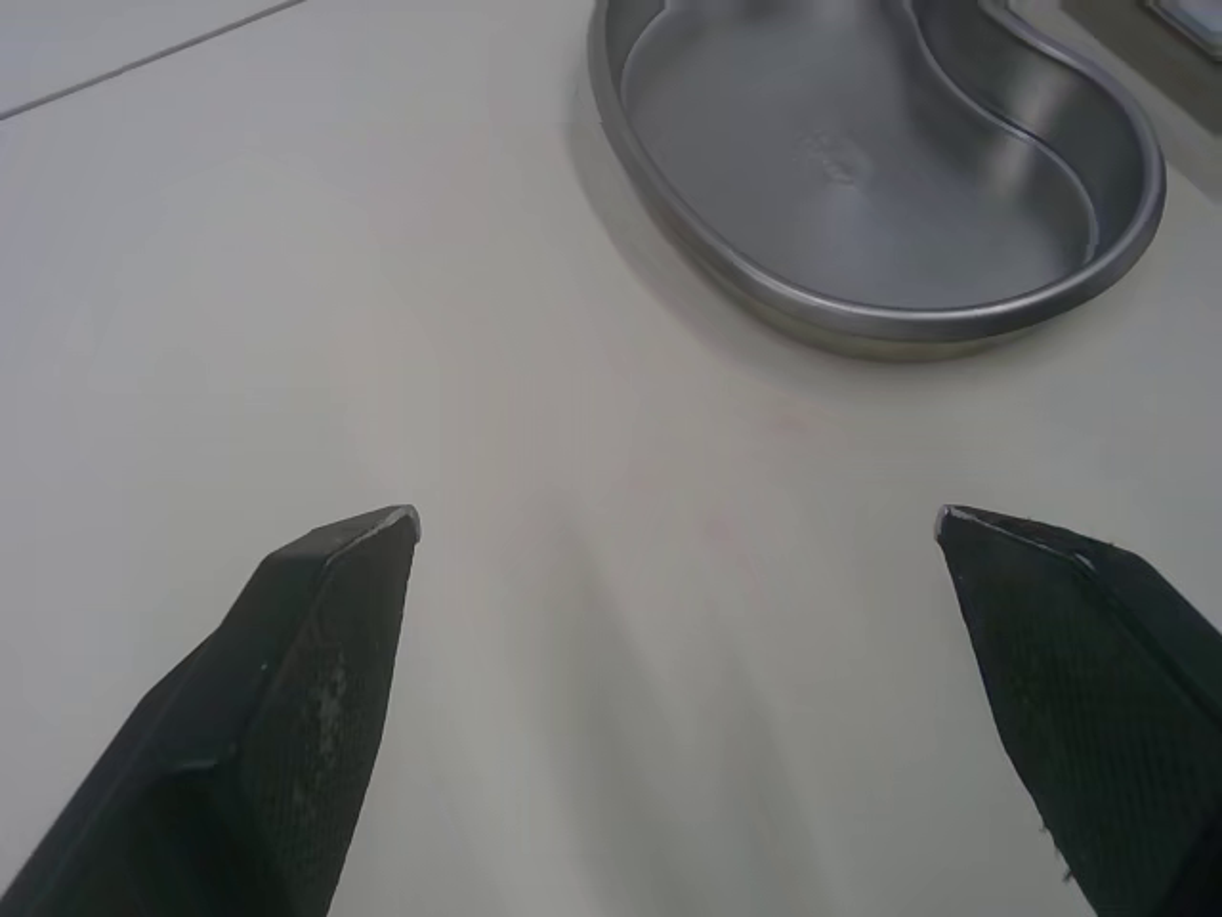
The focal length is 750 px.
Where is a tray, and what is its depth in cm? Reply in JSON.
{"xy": [905, 176], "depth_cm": 20.5}
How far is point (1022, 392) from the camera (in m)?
0.17
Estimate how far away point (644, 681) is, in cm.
15.5
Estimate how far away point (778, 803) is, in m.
0.14
